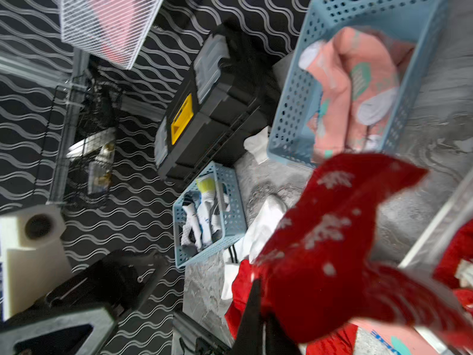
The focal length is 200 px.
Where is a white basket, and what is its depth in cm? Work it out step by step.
Position in the image: (104, 26)
Opposite edges: (61, 34), (146, 34)
Size in pixels = 146 - 61 = 85 px
Actual size ≈ 14.8 cm
Distance from the camera = focal length × actual size / size in pixels = 200 × 14.8 / 85 = 34.8 cm
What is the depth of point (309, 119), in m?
0.423
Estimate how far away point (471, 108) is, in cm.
26.1
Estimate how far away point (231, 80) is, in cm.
38.5
